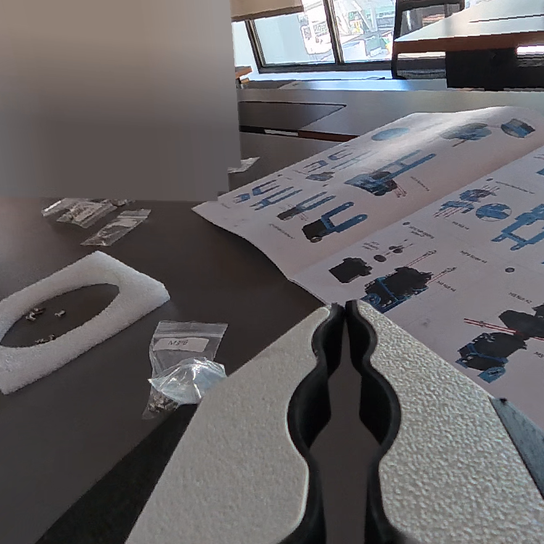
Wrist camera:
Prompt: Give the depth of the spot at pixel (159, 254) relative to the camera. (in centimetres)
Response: It's roughly 44.6 cm from the lens.

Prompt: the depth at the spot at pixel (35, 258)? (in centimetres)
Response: 51.9 cm or so.

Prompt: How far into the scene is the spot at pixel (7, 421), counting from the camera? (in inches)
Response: It's 11.8 in away.

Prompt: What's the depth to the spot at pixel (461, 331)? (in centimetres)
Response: Close to 24.6 cm.

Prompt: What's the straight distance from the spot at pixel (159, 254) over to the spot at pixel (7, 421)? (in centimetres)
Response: The distance is about 18.5 cm.

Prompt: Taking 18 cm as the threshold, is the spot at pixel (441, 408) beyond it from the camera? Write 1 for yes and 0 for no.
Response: 0

